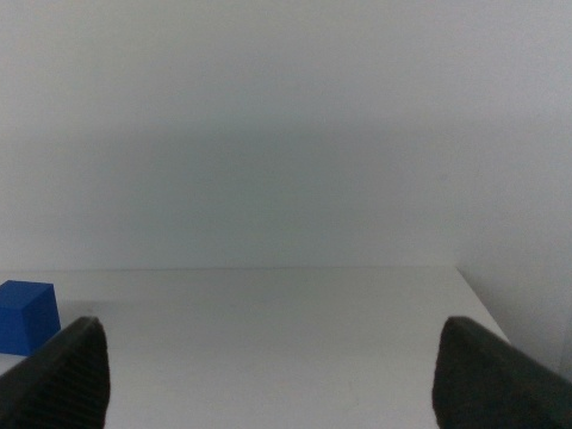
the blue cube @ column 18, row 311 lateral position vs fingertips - Left: 207 millimetres
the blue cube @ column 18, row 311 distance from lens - 482 millimetres
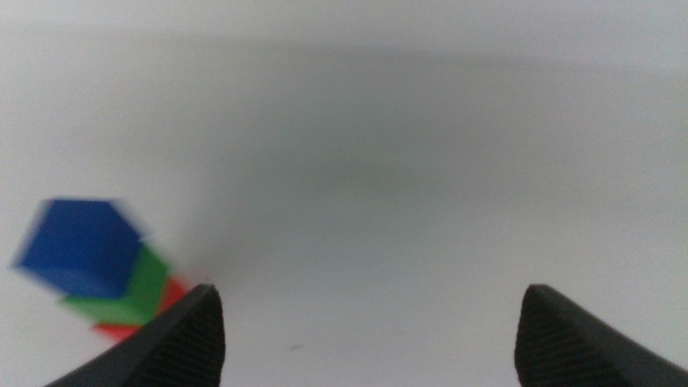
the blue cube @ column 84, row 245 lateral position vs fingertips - Left: 170 millimetres
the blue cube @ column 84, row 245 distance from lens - 308 millimetres
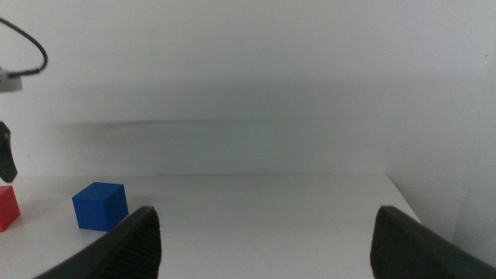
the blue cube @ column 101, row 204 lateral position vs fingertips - Left: 207 millimetres
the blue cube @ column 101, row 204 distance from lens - 481 millimetres
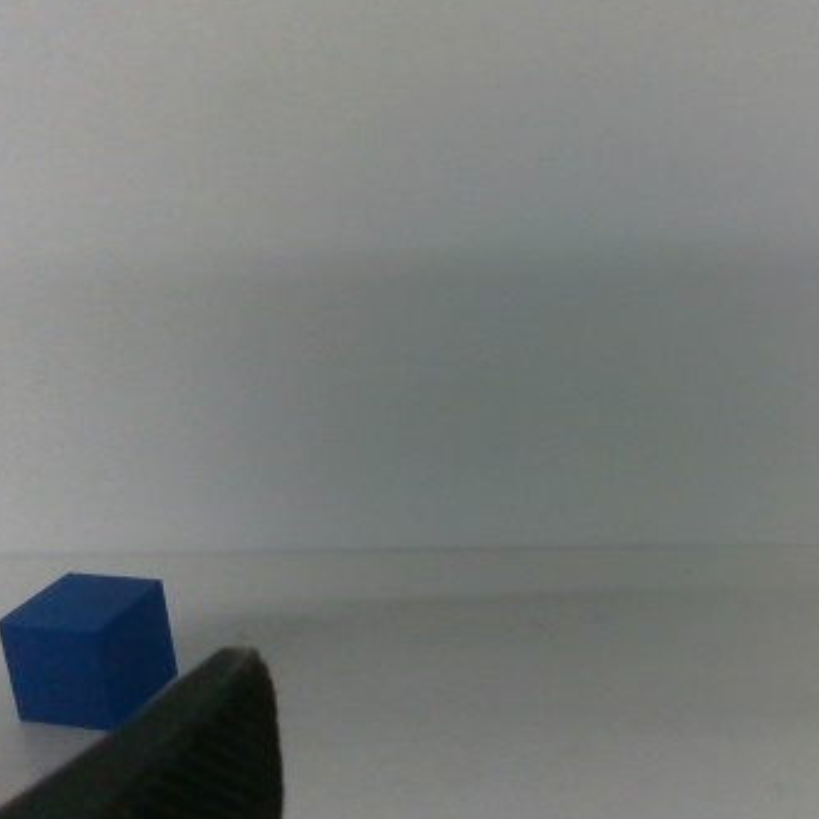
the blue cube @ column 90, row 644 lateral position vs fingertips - Left: 207 millimetres
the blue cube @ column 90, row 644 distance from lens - 481 millimetres
